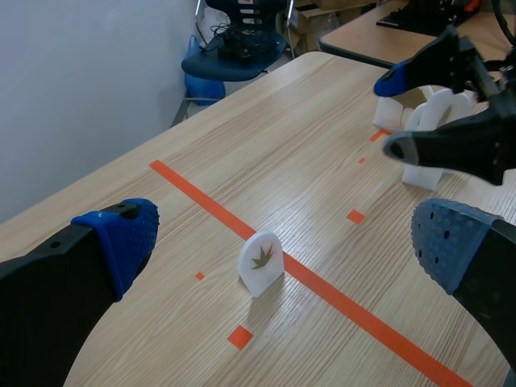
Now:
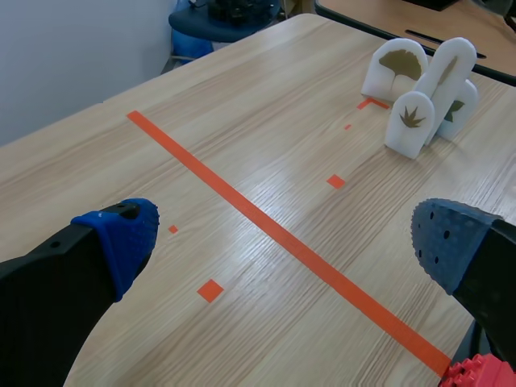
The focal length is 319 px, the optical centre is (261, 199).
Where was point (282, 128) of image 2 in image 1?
[298, 167]
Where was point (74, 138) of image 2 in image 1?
[102, 191]
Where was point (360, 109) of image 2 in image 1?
[373, 141]
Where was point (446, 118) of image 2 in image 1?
hidden
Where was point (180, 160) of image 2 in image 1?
[202, 205]
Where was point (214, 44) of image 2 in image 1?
[225, 83]
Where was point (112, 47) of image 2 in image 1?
[130, 95]
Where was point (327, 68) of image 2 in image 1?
[337, 103]
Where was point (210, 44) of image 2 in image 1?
[222, 84]
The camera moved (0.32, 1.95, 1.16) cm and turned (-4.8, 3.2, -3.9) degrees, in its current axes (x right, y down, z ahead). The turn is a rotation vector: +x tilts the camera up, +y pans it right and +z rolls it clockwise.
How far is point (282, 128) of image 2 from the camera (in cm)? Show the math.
Same point in image 1: (298, 167)
Lens distortion: small
Without the rotation = (298, 167) rotated by (4.8, -3.2, 3.9) degrees = (283, 142)
Parallax in y = 142 − 128 = 14 px
Pixels from centre = 142 − 199 = -57 px
Depth = (focal length × move down − pixels from centre × move ahead) / parallax = (319 × 1.95 − (-57) × 1.16) / 14 = (622.05 − (-66.12)) / 14 = 688.17 / 14 = 49.2 cm
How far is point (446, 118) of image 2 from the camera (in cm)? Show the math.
Same point in image 1: hidden, so can't triangulate
Estimated depth ≈ 45.5 cm
